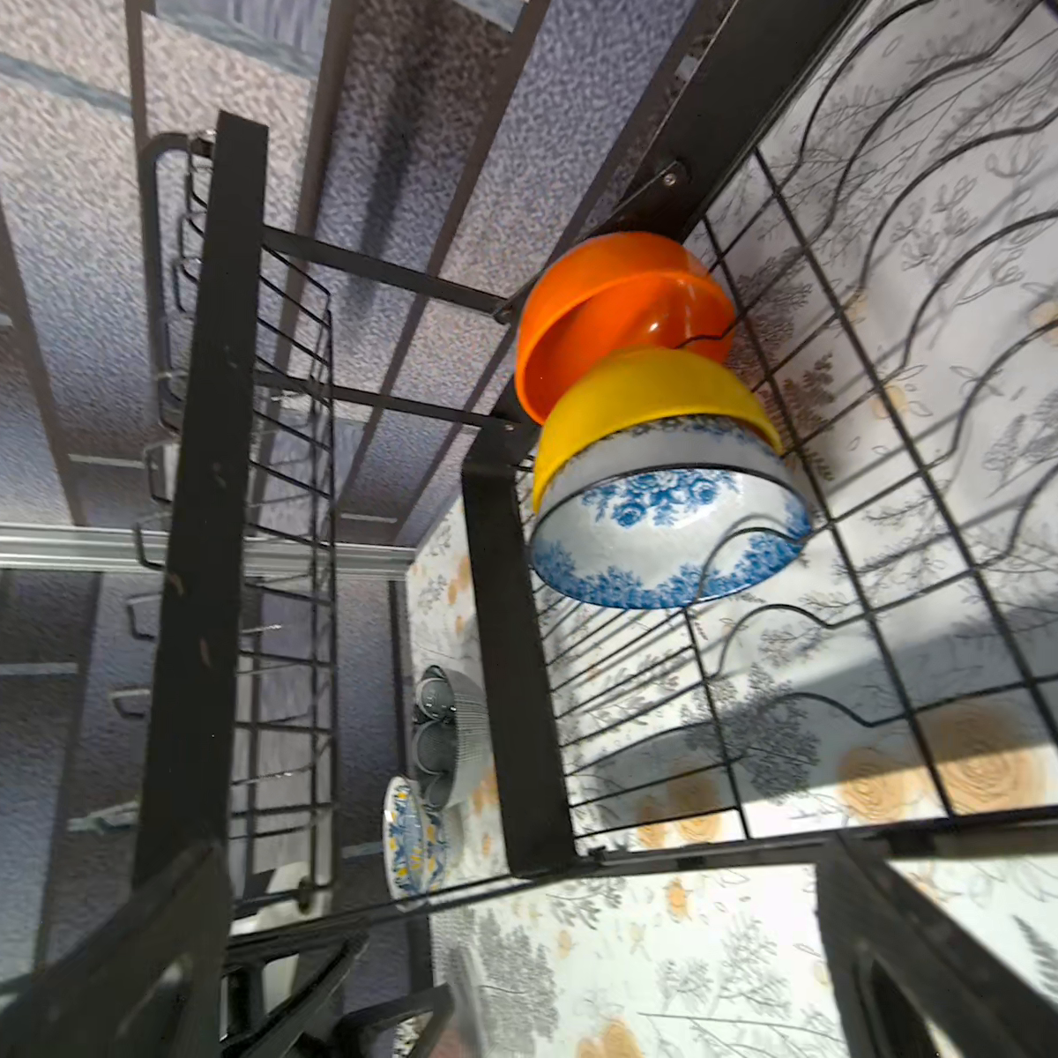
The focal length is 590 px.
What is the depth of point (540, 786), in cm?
38.6
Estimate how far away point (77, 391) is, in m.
0.510
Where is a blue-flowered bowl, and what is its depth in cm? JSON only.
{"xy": [654, 504], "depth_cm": 30.5}
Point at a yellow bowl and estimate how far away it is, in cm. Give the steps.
Pixel: (648, 383)
Endpoints: (540, 439), (750, 391)
Apparent span = √((750 − 540)² + (439 − 391)²) = 215 px
Actual span ≈ 8.7 cm
Depth = focal length × actual span / apparent span = 590 × 8.7 / 215 = 23.9 cm
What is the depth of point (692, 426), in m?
0.219
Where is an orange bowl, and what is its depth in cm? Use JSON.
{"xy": [613, 317], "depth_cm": 32.3}
